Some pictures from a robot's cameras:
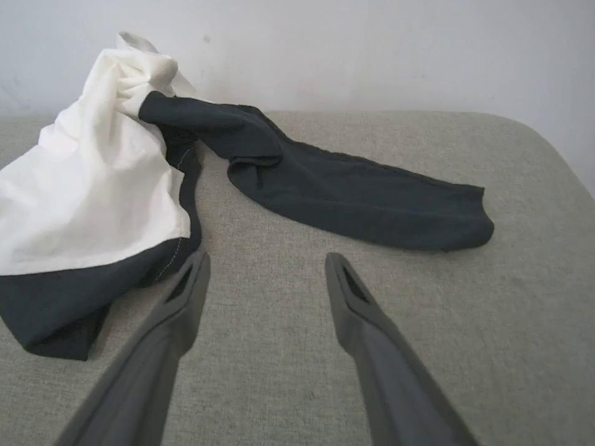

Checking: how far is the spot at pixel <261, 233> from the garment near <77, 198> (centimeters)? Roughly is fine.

roughly 14 centimeters

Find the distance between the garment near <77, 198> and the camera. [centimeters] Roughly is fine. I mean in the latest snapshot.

roughly 19 centimeters

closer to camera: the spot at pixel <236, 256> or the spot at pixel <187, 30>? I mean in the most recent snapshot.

the spot at pixel <236, 256>

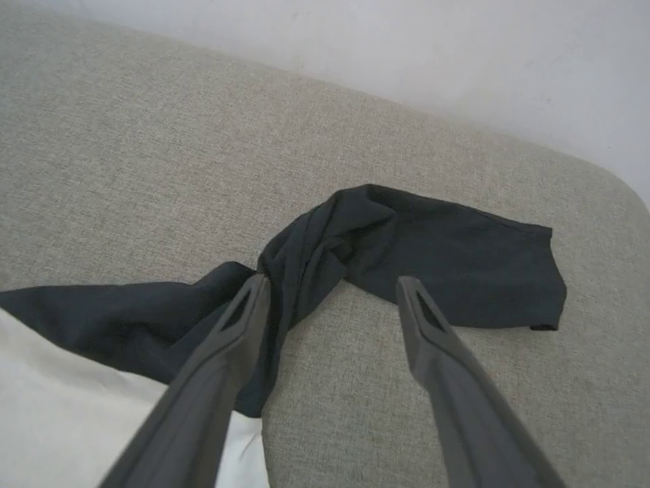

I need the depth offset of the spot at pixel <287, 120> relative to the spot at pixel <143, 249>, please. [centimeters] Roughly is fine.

roughly 8 centimeters

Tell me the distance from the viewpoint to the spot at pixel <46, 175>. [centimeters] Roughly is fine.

roughly 23 centimeters

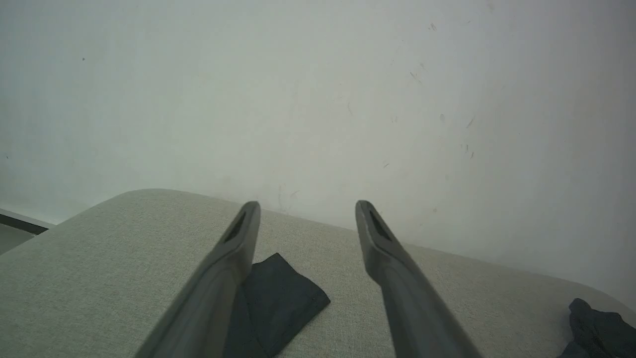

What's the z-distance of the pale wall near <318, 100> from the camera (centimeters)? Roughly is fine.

roughly 54 centimeters

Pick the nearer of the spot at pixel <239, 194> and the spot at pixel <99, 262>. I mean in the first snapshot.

the spot at pixel <99, 262>

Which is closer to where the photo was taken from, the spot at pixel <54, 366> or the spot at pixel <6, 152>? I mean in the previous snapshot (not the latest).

the spot at pixel <54, 366>

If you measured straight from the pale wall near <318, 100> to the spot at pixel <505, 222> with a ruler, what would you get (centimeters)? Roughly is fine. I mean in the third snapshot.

roughly 54 centimeters

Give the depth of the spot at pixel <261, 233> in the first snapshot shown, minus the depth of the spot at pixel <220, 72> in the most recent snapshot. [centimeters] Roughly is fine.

-29 centimeters

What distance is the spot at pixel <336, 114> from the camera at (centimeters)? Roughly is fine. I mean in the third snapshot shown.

roughly 54 centimeters

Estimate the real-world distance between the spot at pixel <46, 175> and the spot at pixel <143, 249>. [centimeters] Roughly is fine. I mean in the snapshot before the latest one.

roughly 10 centimeters

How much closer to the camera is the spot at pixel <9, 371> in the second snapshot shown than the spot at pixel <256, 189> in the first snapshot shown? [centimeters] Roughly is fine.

9 centimeters

